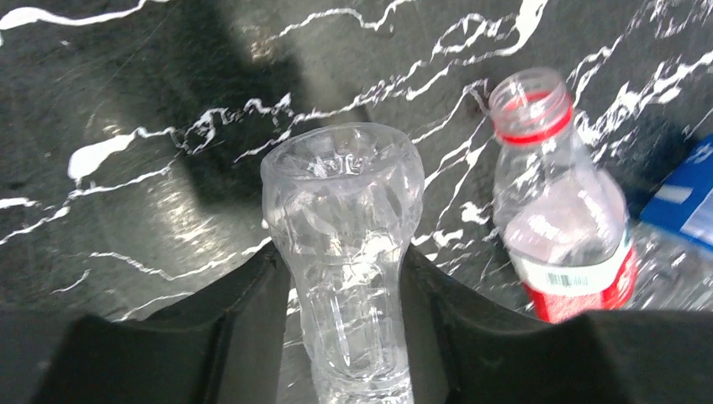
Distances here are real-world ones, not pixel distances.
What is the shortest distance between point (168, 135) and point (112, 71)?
2.7cm

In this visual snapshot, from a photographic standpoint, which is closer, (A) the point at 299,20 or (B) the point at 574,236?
(A) the point at 299,20

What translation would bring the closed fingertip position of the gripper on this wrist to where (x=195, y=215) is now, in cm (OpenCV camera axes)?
(-6.2, -1.3, 0.2)

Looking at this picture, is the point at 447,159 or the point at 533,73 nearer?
the point at 533,73

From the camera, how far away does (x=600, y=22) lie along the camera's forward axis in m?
0.178

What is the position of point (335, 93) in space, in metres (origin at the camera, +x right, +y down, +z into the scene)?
(-0.006, -0.046, 0.149)

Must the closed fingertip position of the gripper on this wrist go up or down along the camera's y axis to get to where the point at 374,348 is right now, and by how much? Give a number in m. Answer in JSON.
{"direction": "down", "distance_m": 0.038}

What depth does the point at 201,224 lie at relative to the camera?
0.155 metres

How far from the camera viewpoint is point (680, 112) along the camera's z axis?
0.228 metres

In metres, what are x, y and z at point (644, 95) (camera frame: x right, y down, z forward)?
(0.173, -0.065, 0.211)

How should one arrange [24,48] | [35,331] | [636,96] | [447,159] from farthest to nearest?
[636,96]
[447,159]
[24,48]
[35,331]

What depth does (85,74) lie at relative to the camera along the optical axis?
0.389 feet

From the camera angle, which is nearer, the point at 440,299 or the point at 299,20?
the point at 440,299

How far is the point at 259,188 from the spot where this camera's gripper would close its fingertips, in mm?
45

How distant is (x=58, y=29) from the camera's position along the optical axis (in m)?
0.112

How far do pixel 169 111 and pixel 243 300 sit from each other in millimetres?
84

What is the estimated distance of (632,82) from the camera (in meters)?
0.202

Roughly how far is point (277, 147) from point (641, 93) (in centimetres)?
21.4

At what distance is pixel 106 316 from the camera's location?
0.520ft

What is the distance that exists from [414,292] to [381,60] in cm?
9.6

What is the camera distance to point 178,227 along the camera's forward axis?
0.152 m

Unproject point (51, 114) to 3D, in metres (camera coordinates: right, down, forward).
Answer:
(-0.100, -0.031, 0.120)

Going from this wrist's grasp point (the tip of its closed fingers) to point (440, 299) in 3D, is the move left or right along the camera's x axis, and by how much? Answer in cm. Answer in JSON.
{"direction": "right", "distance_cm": 2.4}

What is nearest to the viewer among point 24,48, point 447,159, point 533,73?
point 24,48

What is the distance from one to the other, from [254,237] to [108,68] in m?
0.084

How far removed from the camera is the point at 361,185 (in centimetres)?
11.6
